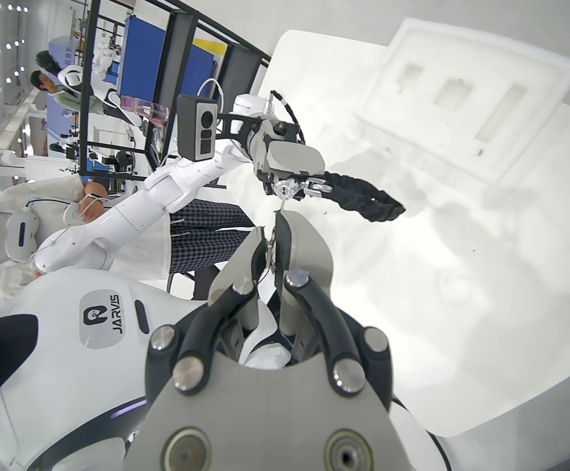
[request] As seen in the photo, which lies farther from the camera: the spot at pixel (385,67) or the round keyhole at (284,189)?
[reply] the spot at pixel (385,67)
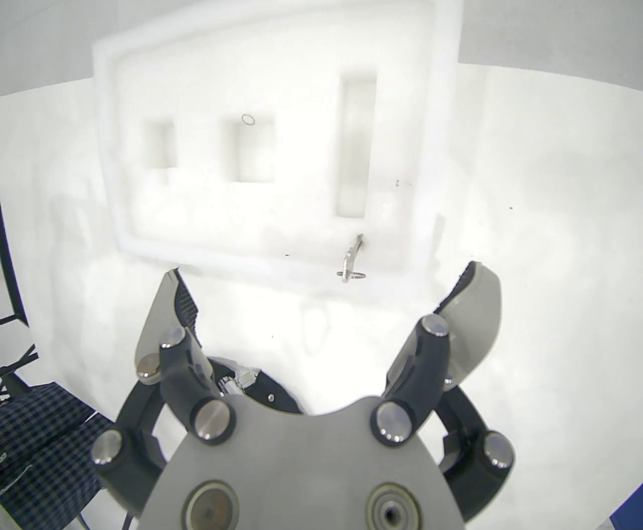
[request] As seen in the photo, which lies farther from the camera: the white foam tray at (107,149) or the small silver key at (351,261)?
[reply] the white foam tray
